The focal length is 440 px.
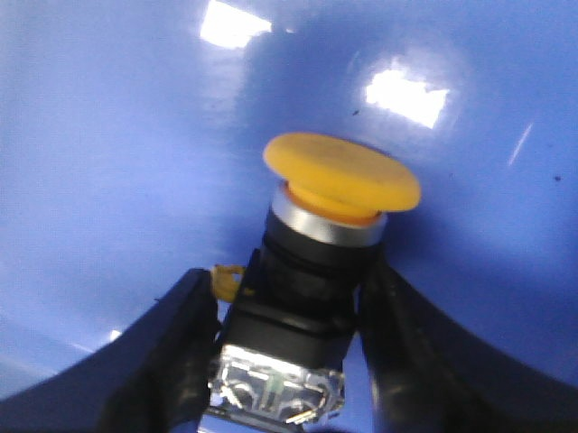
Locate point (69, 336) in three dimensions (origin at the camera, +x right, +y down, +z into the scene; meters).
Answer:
(-0.075, 0.048, 0.153)

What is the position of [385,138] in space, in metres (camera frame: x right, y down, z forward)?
(0.027, -0.016, 0.125)

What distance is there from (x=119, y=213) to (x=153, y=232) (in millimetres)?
12

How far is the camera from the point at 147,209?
13.7 centimetres

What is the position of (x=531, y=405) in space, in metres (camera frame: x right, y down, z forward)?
(0.034, 0.029, 0.062)

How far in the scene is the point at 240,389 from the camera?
110 millimetres

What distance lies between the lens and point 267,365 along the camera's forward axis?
0.11 metres

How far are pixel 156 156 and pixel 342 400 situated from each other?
0.279 ft

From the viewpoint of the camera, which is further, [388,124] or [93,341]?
[93,341]

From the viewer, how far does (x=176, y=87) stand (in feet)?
0.42

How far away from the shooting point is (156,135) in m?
0.13

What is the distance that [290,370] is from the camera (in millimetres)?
107

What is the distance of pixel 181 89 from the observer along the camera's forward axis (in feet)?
0.42

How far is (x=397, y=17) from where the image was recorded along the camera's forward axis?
0.12 metres

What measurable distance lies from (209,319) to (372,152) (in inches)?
2.41

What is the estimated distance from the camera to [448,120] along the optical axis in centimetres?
12.3

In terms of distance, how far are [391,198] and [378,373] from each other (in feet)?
0.14

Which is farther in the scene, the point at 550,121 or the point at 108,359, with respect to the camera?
the point at 550,121

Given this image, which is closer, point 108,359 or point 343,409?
point 108,359

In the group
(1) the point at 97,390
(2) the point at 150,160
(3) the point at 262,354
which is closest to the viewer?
(1) the point at 97,390

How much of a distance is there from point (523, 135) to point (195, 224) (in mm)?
98

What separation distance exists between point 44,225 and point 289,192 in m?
0.08

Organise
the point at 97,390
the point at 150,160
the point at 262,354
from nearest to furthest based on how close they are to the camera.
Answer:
the point at 97,390
the point at 262,354
the point at 150,160
